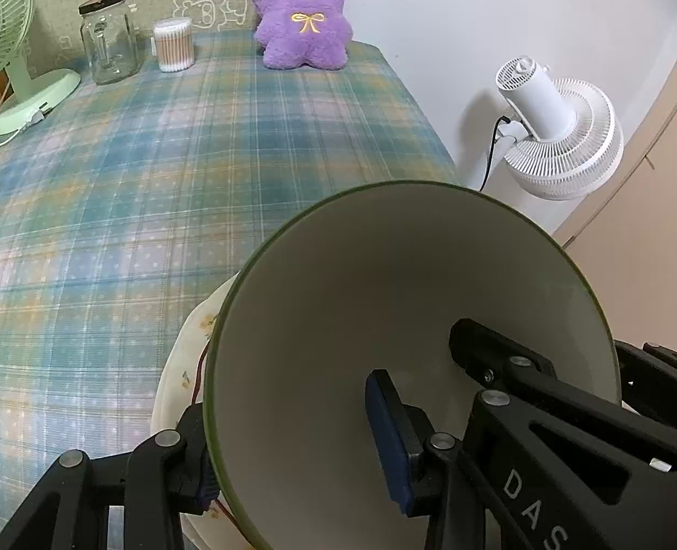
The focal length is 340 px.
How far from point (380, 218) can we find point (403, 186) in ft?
0.043

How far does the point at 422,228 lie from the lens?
0.113m

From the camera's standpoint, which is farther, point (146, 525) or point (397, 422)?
point (397, 422)

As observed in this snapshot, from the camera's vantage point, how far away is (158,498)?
0.048 meters

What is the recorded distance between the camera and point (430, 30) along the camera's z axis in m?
0.501

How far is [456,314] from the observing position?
12.7 centimetres

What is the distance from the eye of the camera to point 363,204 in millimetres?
103

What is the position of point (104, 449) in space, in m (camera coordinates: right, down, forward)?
(-0.142, 0.108, 0.148)

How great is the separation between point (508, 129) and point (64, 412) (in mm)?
740

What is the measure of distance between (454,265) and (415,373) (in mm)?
46

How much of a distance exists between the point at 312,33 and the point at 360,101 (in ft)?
0.412

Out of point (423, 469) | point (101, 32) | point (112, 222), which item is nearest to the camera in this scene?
point (423, 469)

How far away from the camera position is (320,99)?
14.33 inches

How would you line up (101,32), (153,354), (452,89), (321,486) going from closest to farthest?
(321,486)
(153,354)
(101,32)
(452,89)

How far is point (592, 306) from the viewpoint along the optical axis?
3.64 inches

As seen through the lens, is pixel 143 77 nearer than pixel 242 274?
No

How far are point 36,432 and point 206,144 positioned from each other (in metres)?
0.292

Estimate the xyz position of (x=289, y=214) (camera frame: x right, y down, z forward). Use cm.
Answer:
(-3.8, -4.9, 26.2)

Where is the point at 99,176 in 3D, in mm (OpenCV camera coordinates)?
(-228, -99, 255)

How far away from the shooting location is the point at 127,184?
25.5cm

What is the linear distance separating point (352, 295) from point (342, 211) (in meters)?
0.032

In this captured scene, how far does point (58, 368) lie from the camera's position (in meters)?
0.164

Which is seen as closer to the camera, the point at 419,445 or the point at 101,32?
the point at 419,445
